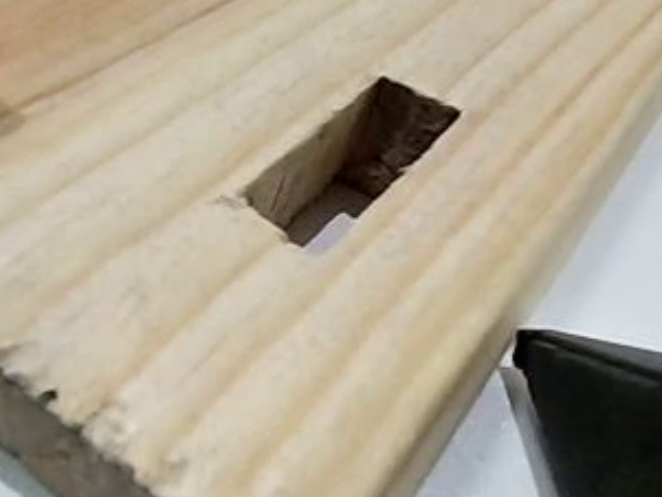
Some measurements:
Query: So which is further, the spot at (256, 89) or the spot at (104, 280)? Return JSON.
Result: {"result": "spot at (256, 89)"}
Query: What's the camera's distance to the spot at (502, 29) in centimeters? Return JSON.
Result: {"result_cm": 13.1}
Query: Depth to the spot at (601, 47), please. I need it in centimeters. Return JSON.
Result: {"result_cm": 13.1}
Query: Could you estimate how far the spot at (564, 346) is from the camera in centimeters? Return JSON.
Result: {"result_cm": 8.9}
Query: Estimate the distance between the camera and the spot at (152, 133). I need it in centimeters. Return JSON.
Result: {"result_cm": 9.7}
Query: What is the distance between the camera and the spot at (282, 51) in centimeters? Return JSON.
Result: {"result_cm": 11.7}
